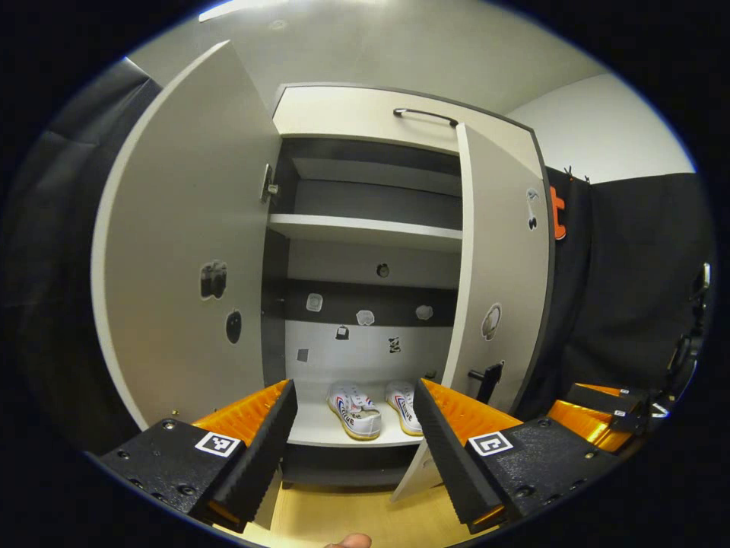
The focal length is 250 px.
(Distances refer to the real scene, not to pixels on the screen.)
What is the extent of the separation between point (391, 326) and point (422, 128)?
50.2 centimetres

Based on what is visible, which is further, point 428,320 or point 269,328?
point 428,320

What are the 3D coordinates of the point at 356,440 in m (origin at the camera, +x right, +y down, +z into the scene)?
(-0.013, 0.357, 0.360)

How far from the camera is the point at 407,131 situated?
337mm

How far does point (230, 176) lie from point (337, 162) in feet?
0.934

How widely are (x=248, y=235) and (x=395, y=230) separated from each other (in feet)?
0.684

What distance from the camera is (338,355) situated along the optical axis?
58.1 centimetres

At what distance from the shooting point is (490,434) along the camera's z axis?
6.4 cm

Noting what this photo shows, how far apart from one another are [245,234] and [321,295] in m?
0.331

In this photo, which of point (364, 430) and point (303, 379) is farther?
point (303, 379)

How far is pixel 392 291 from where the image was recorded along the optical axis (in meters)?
0.591

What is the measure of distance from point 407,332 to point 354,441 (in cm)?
33.1

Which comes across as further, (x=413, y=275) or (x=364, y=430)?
(x=413, y=275)

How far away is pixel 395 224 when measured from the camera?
0.358 metres

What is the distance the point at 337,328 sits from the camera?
22.86 inches

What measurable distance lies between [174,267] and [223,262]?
0.085 meters

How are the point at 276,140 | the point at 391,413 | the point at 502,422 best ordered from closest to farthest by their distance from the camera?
1. the point at 502,422
2. the point at 276,140
3. the point at 391,413

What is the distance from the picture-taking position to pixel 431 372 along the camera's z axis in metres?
0.604

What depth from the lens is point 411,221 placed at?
23.57 inches

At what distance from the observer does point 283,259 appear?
51.2cm

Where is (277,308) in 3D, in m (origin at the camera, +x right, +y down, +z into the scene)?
(-0.182, 0.082, 0.478)

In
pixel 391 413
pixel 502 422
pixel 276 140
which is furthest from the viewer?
pixel 391 413

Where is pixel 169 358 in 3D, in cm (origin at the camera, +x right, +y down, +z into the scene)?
(-13.3, 6.5, 11.6)
